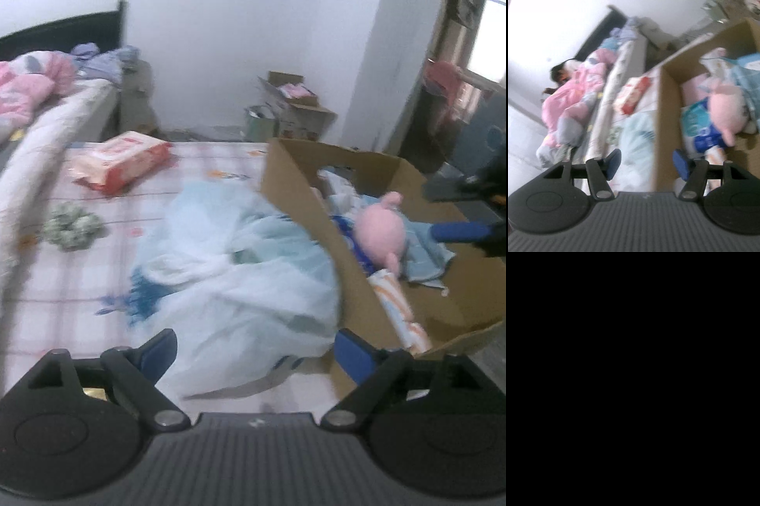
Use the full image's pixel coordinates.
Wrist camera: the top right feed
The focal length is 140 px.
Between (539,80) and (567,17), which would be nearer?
(567,17)

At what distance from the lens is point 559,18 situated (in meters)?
1.623

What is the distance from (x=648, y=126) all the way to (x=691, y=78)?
21.1 centimetres

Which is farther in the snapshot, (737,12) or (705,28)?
(705,28)

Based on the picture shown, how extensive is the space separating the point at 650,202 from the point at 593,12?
2.307 metres

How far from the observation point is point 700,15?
128.9 centimetres

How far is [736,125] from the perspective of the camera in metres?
0.212

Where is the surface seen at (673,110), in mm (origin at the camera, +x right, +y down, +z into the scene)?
(96, -38, 344)

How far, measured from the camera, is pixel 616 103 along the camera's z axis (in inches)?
26.87

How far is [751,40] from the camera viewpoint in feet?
0.807

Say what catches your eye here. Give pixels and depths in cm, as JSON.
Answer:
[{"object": "blue-printed packet", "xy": [702, 132], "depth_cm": 28.7}]

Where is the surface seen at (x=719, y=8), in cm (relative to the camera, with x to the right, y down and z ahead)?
(84.3, -120.8, 93.1)

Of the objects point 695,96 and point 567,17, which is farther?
point 567,17

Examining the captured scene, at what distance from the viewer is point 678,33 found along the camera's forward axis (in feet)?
5.193

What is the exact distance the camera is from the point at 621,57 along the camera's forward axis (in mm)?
1196

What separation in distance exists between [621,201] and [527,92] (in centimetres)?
446.1

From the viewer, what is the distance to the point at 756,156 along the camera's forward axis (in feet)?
0.668

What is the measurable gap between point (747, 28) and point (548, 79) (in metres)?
3.499
